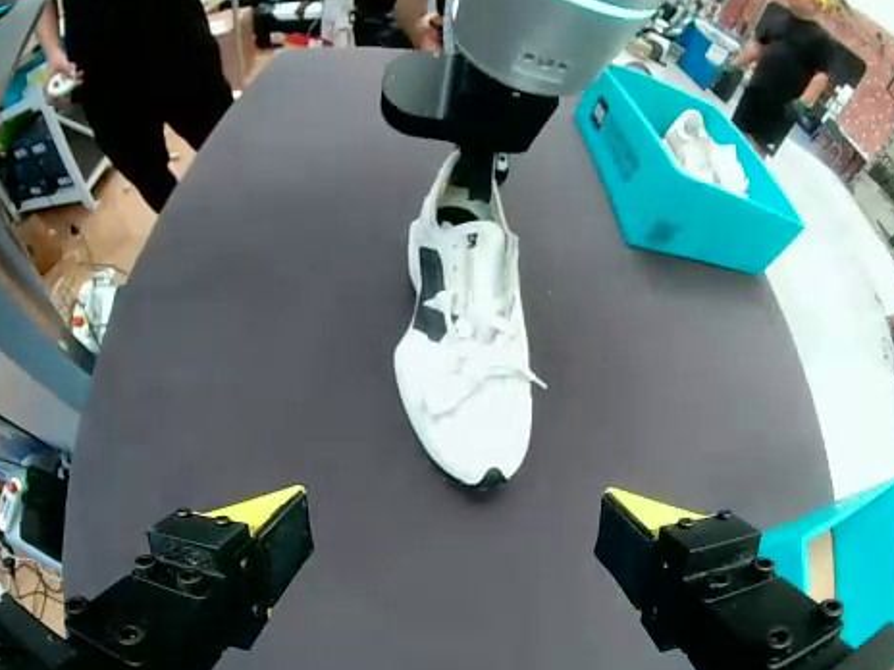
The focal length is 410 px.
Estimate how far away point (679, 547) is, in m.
0.068
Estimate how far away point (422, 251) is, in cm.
34.4
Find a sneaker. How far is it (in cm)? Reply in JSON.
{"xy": [463, 374], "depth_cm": 30.9}
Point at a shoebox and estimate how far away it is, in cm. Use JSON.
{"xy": [669, 212], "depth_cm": 45.8}
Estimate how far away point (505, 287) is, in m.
0.331
